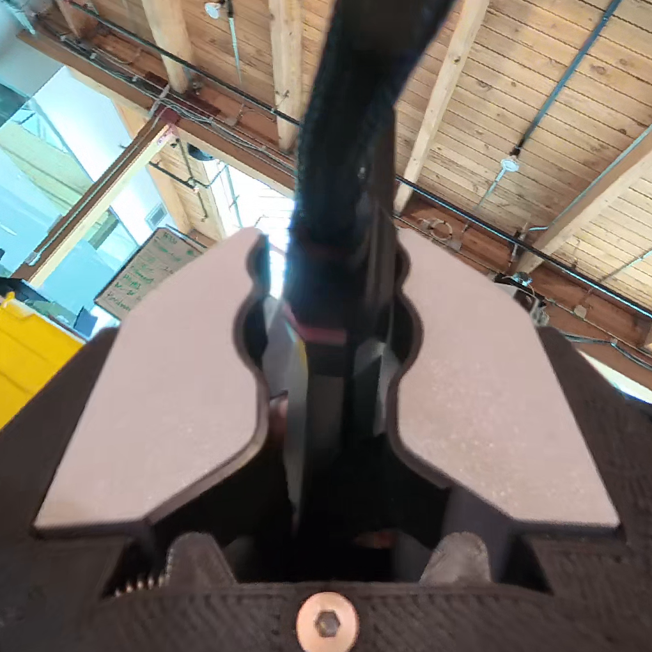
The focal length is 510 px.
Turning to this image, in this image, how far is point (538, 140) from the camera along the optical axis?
340.0cm

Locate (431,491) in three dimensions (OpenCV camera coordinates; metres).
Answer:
(0.014, 0.021, 0.070)

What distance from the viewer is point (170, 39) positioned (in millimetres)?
4287

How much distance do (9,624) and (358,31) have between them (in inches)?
2.77

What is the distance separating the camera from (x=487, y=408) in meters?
0.078

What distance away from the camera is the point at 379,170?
0.094m

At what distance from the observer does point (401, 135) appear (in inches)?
161.80

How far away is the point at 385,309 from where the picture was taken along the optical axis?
0.335 feet

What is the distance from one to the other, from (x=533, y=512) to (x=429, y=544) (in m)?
0.018

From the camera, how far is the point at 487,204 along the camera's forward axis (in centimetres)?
430.4

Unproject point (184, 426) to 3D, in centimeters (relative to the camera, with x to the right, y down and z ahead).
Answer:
(-2.0, 1.4, 7.7)

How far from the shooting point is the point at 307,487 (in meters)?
0.113
